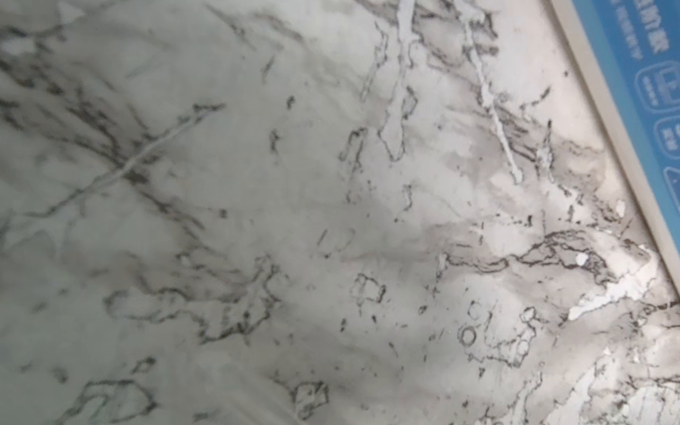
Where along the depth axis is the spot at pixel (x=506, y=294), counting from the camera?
Approximately 4.7 in
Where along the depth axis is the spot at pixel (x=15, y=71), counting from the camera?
Approximately 3.8 in
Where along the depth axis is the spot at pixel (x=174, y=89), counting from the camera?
Approximately 4.0 in
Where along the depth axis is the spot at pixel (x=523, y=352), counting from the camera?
Approximately 4.8 in
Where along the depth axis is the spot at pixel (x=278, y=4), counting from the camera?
Approximately 4.2 in
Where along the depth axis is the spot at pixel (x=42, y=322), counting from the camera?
Approximately 3.8 in
